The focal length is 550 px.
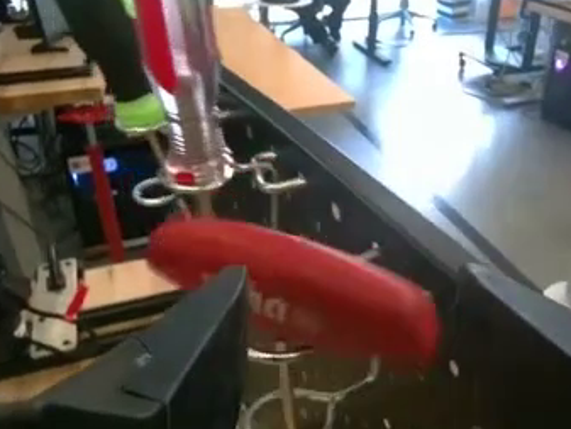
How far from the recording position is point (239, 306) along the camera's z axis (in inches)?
3.66

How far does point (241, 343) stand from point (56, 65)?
200.7 cm

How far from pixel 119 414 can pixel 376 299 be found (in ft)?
0.205

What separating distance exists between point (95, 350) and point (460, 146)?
2832 mm

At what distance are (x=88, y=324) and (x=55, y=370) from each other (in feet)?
0.218

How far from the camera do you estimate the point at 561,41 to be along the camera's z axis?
323.1cm

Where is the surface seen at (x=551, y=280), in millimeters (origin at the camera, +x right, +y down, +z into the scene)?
(1060, 263, 2122)

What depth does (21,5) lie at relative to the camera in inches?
92.04

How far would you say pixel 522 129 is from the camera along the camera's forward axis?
10.959 ft

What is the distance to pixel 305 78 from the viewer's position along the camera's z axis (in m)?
2.002

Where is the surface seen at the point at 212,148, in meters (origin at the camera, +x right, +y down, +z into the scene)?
(-0.025, -0.023, 0.192)

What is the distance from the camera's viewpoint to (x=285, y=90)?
1.903 m

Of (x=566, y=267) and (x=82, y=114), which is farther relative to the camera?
(x=566, y=267)

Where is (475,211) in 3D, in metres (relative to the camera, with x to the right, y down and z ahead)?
(0.909, -0.016, 2.574)

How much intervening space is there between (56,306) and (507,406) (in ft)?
2.333

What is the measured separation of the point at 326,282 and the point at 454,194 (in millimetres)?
2722

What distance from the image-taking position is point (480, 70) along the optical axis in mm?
4131

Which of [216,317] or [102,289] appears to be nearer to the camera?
[216,317]

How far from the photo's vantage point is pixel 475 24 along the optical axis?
410.8cm

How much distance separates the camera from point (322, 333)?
4.50 inches

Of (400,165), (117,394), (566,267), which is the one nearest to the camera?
(117,394)

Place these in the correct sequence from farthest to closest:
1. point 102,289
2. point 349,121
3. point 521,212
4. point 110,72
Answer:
point 349,121
point 521,212
point 102,289
point 110,72
